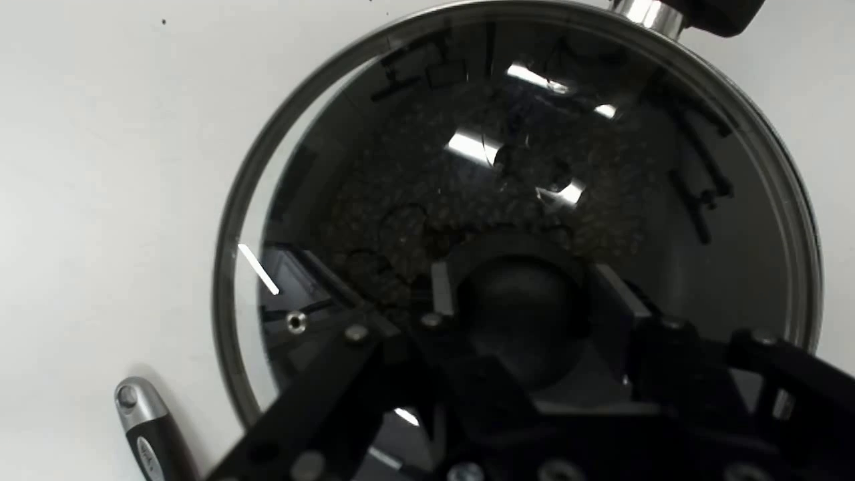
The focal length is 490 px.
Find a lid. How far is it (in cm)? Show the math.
Position in the image: (518, 119)
Endpoints: (221, 231), (787, 156)
Size in pixels = sqrt((787 - 221)**2 + (231 - 156)**2) = 571 px
Actual size ~ 25.7 cm
Distance from the camera = focal length * actual size / size in pixels = 490 * 25.7 / 571 = 22.1 cm
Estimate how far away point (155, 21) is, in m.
0.331
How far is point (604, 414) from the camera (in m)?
0.097
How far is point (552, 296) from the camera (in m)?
0.172
